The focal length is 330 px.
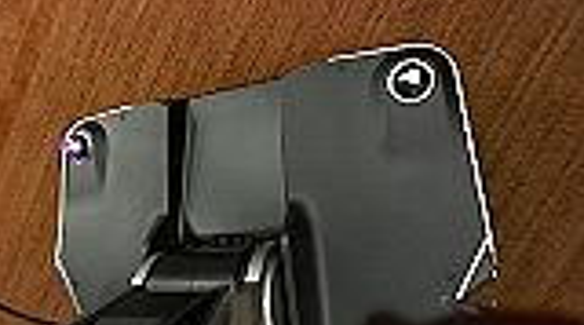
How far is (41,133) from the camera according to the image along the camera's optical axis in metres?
0.93

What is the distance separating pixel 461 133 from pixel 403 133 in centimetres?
6.4

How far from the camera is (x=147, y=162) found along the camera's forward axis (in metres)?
0.51

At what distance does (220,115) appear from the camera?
52.4 centimetres

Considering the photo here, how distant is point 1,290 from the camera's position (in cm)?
96.1

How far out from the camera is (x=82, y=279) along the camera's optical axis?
0.52m

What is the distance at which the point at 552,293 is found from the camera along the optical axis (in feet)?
1.91

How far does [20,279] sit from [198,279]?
908 millimetres

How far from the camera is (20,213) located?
0.95 metres

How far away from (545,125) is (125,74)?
936mm

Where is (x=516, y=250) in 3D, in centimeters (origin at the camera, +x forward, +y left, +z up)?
(60.3, -40.6, -15.9)

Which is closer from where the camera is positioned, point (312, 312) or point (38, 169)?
point (312, 312)

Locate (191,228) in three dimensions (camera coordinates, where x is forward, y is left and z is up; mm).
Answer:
(501, 153, -100)

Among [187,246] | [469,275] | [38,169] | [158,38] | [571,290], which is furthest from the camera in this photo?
[38,169]

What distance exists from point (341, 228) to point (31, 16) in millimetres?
1133

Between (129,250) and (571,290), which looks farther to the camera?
(571,290)

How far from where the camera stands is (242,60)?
759 mm

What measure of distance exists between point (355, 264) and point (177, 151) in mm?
320

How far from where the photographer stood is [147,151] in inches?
20.36

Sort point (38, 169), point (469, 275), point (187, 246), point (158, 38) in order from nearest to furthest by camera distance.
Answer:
point (469, 275) < point (187, 246) < point (158, 38) < point (38, 169)

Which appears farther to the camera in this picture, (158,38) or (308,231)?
(158,38)

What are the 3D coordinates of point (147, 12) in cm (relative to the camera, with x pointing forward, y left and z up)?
(84.0, 37.1, 38.6)

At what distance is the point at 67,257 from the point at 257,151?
362 mm
